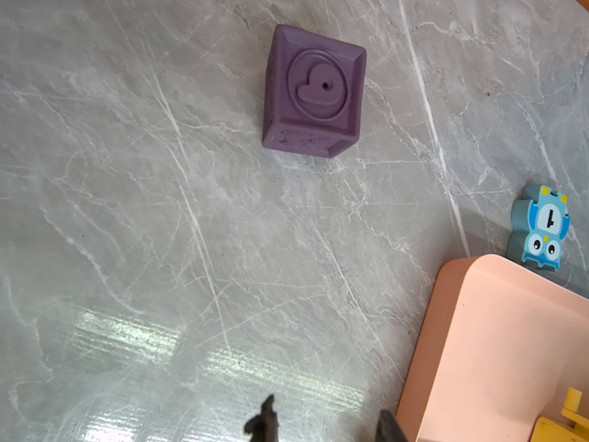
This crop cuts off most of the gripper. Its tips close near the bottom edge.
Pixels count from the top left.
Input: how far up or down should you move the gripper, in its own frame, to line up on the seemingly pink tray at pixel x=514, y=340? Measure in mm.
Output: down by 134 mm
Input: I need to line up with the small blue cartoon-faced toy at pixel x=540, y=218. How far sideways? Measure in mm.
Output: right by 193 mm
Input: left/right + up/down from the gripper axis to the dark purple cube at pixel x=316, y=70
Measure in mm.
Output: left by 9 mm, up by 86 mm
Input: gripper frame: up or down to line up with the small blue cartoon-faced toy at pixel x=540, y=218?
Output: down
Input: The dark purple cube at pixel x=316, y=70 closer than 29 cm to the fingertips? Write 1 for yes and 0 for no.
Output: 1
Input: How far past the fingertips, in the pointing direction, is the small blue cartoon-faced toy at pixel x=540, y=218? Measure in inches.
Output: about 8.5 in
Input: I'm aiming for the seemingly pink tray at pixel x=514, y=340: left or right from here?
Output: right
